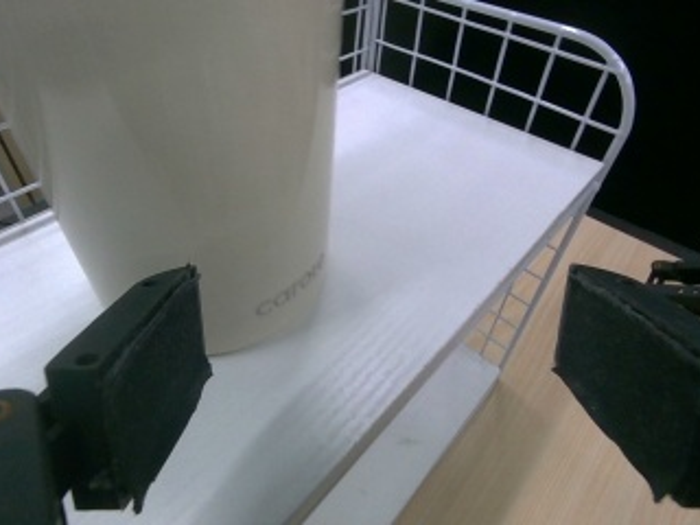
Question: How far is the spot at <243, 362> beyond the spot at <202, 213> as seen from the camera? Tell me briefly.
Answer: My estimate is 3.3 cm.

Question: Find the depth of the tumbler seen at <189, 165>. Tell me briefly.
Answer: That's 9.8 cm.

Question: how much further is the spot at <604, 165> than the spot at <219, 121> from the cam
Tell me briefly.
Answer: 14.1 cm farther.

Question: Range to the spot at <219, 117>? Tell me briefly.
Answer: Approximately 9.4 cm.

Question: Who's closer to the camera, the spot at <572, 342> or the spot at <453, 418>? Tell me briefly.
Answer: It looks like the spot at <572, 342> is nearer.

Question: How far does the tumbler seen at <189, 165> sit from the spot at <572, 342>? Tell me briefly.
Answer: Estimated: 8.5 cm.

